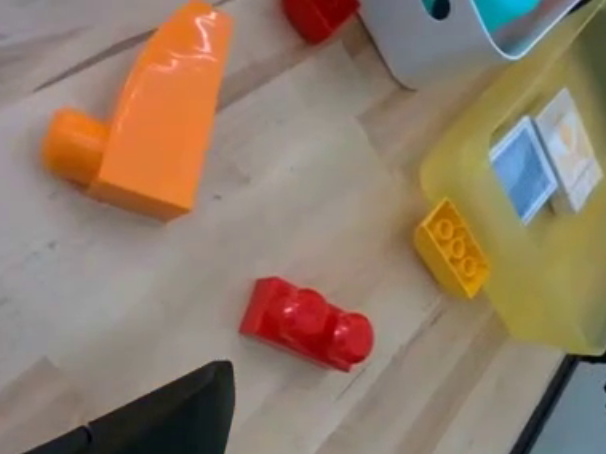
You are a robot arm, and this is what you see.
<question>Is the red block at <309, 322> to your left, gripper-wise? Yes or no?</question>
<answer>yes</answer>
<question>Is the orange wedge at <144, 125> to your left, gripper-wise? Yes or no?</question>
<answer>yes</answer>
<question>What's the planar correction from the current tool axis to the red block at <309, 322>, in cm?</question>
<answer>To center the red block at <309, 322> on the tool axis, the gripper moves 4.1 centimeters left and 4.6 centimeters down.</answer>
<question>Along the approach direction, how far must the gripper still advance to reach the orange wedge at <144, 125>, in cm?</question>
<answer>12.6 centimeters ahead.</answer>
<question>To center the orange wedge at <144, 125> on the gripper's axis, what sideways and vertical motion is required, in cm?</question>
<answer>Move the gripper 10.4 centimeters left and 4.6 centimeters up.</answer>
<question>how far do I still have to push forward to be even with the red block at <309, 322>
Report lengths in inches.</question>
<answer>Looks like 5.3 inches.</answer>
